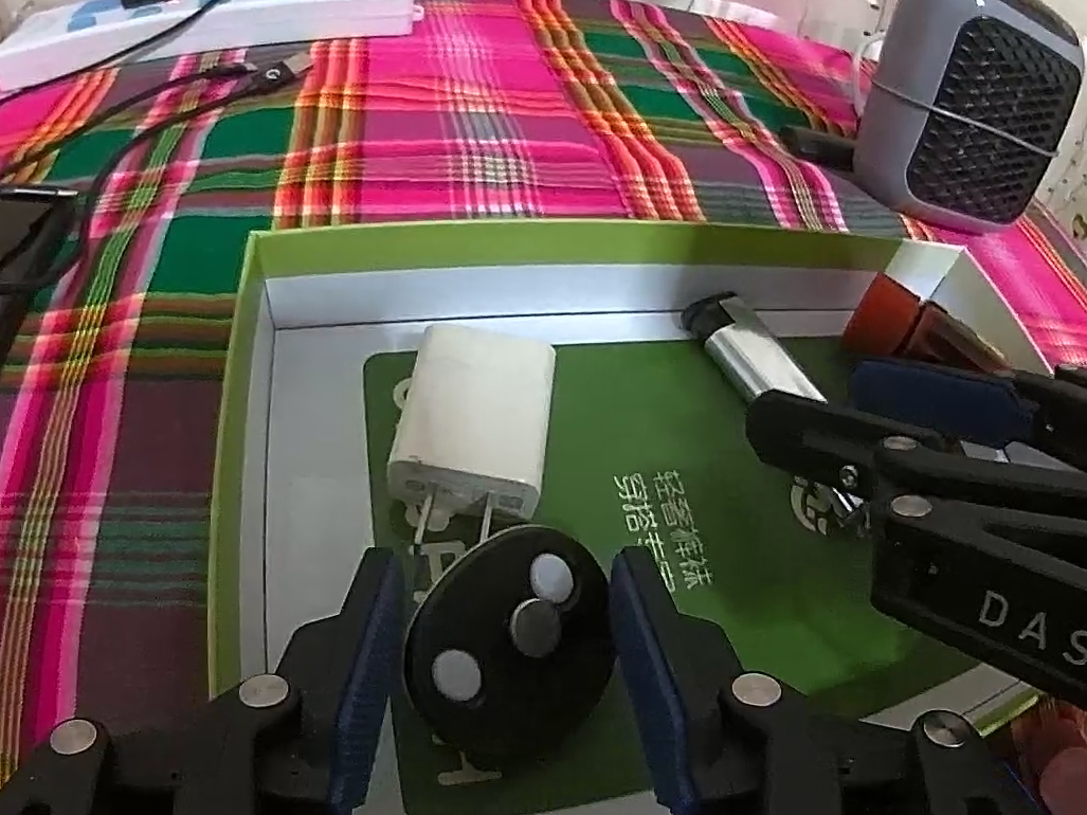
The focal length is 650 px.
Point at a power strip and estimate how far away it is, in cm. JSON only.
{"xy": [346, 0], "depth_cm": 29.3}
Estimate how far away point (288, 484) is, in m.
0.145
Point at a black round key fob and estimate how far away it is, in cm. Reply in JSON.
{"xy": [511, 650], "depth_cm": 11.0}
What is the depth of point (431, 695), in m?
0.102
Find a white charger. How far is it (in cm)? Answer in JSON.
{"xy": [470, 439], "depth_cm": 13.6}
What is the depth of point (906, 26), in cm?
20.6
